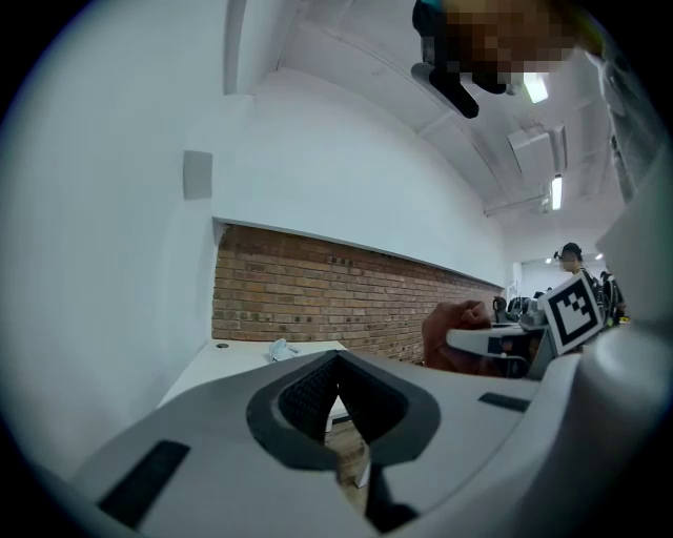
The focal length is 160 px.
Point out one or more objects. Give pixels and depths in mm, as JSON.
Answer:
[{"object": "white table", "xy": [238, 361], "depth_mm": 600}, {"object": "brick wall", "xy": [314, 295], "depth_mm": 1060}]

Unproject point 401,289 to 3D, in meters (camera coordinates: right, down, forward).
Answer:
(0.611, 0.179, 1.385)

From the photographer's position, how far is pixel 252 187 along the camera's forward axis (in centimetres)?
80.3

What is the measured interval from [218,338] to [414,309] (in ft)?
5.321

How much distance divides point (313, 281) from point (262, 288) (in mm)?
337

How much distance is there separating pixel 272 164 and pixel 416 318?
5.806 feet

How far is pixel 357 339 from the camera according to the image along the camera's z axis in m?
1.157

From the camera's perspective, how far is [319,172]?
0.981m

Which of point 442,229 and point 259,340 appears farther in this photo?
point 442,229

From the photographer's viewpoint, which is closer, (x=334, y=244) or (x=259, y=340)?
(x=259, y=340)

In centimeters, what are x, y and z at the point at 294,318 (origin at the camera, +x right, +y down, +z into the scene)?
(-25.4, 31.7, 98.9)

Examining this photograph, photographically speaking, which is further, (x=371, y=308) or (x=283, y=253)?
(x=371, y=308)

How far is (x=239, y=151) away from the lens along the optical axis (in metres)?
0.770

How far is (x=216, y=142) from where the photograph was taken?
0.645 meters

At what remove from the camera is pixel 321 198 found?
0.971m

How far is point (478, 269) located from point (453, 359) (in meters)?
2.695

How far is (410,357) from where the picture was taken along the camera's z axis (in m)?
1.386

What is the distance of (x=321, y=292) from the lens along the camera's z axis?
3.542 ft
